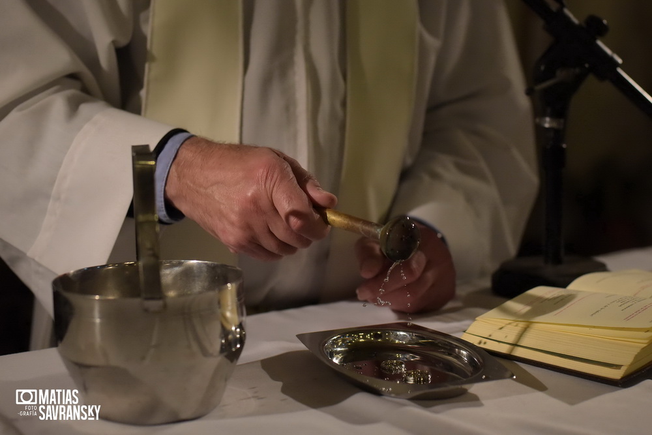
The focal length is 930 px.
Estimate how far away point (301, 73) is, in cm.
109.6
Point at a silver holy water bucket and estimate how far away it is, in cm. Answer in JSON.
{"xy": [150, 329], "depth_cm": 65.6}
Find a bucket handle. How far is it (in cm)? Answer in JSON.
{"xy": [147, 228], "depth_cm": 65.8}
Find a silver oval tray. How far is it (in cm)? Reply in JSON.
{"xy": [404, 359], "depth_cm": 83.2}
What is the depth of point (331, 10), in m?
1.134
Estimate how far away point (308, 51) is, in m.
1.109
